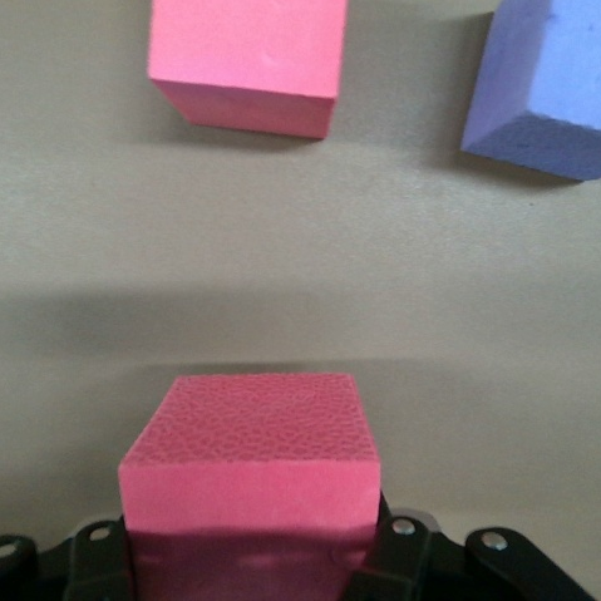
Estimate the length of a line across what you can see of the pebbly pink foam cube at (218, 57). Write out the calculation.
Physical span ≈ 5.9 cm
Opposite edges: (150, 51), (341, 69)
Span in the image = sqrt((341 - 150)^2 + (69 - 51)^2) = 192 px
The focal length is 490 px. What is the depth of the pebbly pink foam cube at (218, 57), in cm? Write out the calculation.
Depth = focal length * physical span / span in the image = 490 * 5.9 / 192 = 15.1 cm
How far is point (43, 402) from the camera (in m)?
0.220
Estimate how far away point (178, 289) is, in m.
0.214
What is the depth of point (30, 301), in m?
0.215
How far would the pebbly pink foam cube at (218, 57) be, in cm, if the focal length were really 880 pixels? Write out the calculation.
Depth = focal length * physical span / span in the image = 880 * 5.9 / 192 = 27.0 cm
